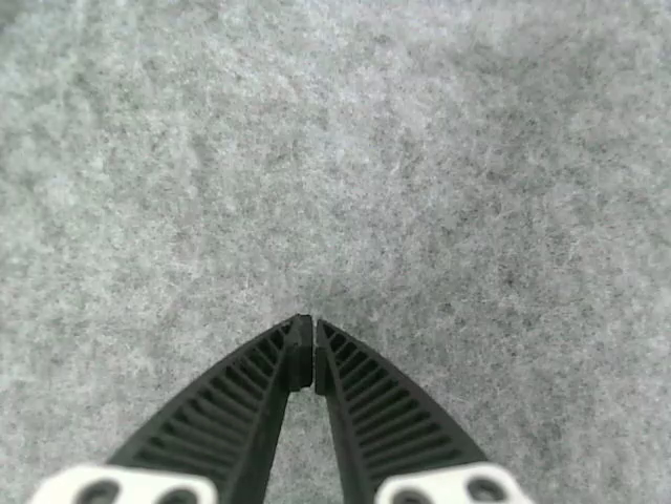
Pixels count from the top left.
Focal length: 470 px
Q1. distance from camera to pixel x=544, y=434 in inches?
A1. 5.4 inches.

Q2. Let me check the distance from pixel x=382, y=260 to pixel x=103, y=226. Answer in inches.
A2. 3.2 inches.

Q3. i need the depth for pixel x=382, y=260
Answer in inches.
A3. 5.5 inches.

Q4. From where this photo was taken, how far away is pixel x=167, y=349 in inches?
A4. 5.3 inches.

